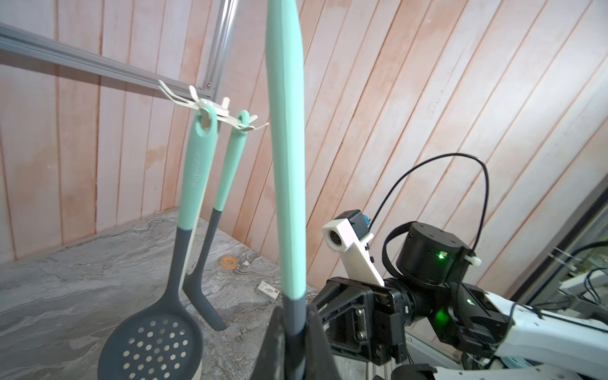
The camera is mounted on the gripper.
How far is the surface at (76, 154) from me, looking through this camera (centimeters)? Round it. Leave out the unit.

45

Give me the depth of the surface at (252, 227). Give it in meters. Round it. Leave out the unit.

0.76

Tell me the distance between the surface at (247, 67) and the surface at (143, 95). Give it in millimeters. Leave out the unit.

294

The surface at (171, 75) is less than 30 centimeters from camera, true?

No

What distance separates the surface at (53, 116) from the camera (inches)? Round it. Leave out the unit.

15

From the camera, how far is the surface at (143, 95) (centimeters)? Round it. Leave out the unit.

53

